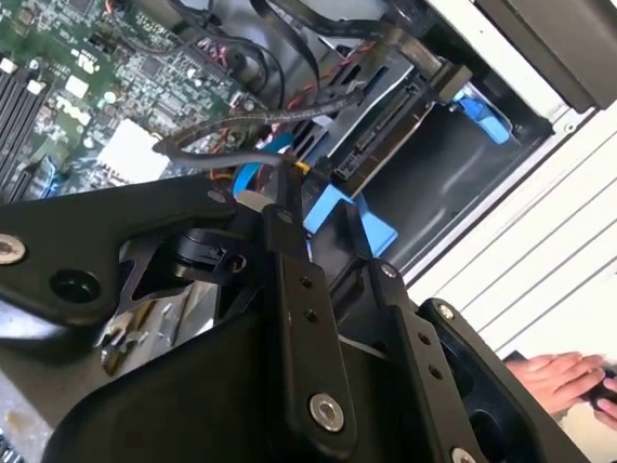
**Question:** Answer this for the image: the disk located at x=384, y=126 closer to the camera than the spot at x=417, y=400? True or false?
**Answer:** False

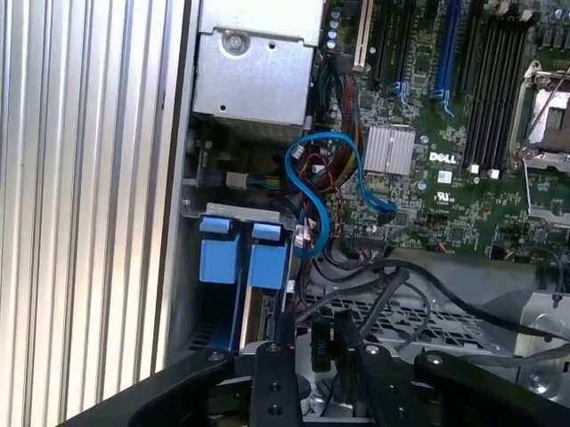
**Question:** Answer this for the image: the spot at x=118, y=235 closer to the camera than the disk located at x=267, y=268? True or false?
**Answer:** False

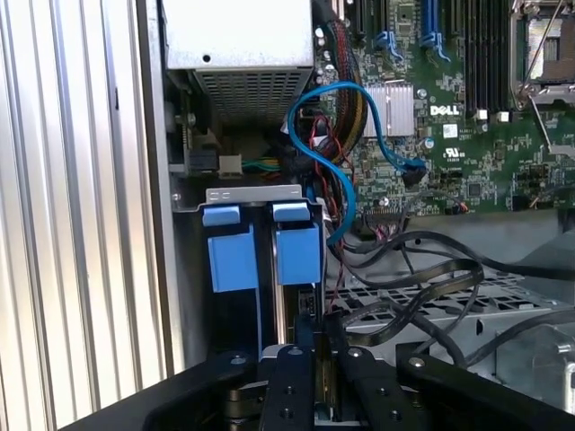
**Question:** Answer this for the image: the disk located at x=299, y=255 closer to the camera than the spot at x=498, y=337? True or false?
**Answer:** True

